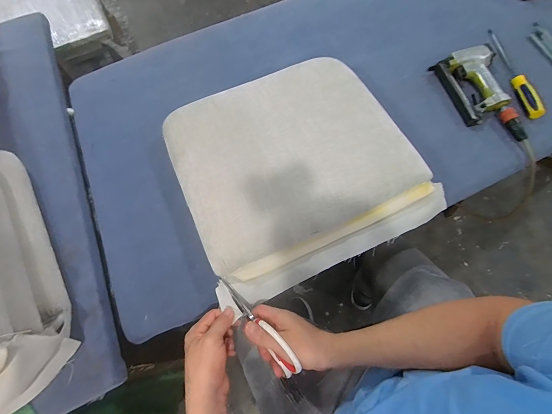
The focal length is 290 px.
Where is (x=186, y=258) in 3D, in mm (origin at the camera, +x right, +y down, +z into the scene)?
(-167, 95, 533)

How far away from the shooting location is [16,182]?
523 mm

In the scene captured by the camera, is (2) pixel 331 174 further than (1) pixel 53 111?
No

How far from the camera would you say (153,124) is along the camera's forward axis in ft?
2.219

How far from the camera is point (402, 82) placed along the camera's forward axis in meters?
0.680

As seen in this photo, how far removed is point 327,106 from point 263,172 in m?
0.195

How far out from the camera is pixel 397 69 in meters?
0.696

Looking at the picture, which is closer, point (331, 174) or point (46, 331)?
point (46, 331)

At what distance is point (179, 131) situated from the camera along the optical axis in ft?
1.879

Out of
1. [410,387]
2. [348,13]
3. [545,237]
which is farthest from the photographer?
[545,237]

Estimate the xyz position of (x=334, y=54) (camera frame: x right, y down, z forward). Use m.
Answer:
(0.149, -0.389, 0.729)

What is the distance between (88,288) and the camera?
18.83 inches

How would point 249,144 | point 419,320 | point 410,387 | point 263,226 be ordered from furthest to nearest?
point 249,144
point 263,226
point 419,320
point 410,387

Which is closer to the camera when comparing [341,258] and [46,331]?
[46,331]

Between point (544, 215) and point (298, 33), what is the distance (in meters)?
1.320

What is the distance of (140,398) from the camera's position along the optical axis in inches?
28.37

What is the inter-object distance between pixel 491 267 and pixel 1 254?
145.6 centimetres

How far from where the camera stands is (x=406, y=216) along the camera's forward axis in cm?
55.3

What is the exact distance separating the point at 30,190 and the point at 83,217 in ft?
0.352

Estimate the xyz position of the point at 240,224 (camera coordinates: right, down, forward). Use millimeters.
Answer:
(-60, 30, 487)

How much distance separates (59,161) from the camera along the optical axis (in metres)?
0.599

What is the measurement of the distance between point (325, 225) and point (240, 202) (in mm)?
157

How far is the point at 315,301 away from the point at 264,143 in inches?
33.29
